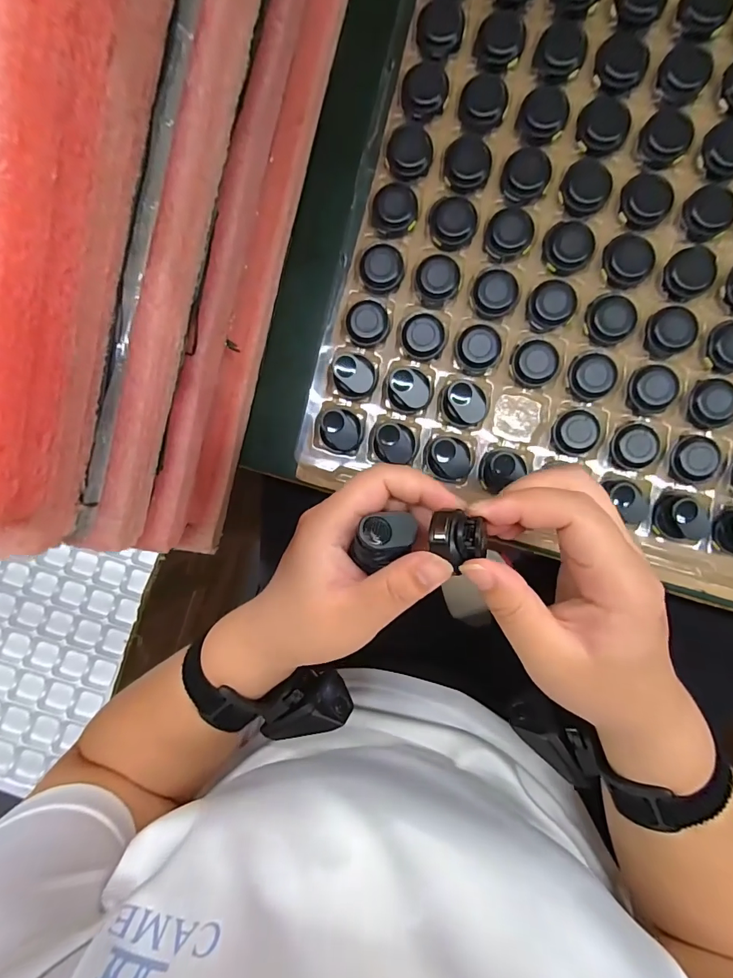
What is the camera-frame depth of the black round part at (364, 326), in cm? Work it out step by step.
Edges: (367, 300), (367, 347)
True size parallel to the image plane ≈ 3.1 cm
Size in pixels = 347 - 300 = 47 px
Focal length ≈ 430 px
Distance = focal length * true size / size in pixels = 430 * 3.1 / 47 = 28.4 cm
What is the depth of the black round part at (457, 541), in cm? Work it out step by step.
Edges: (456, 509), (456, 574)
True size parallel to the image plane ≈ 2.9 cm
Size in pixels = 574 - 509 = 65 px
Distance = focal length * true size / size in pixels = 430 * 2.9 / 65 = 19.2 cm
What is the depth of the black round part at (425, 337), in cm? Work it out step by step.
Edges: (422, 313), (422, 361)
True size parallel to the image plane ≈ 3.1 cm
Size in pixels = 361 - 313 = 48 px
Distance = focal length * true size / size in pixels = 430 * 3.1 / 48 = 27.8 cm
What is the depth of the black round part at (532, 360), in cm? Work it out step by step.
Edges: (534, 339), (534, 387)
True size parallel to the image plane ≈ 3.1 cm
Size in pixels = 387 - 339 = 48 px
Distance = focal length * true size / size in pixels = 430 * 3.1 / 48 = 27.8 cm
